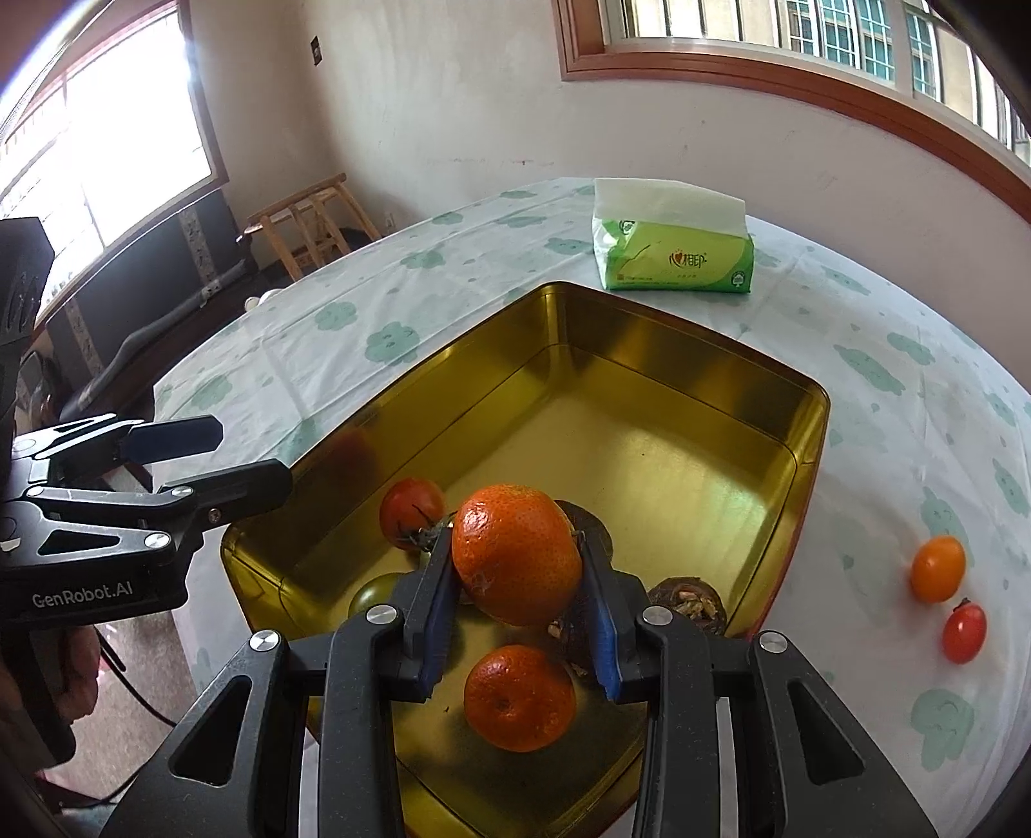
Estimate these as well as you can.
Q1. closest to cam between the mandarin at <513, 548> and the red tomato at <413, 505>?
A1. mandarin

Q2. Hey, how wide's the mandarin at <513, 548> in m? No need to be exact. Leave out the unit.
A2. 0.03

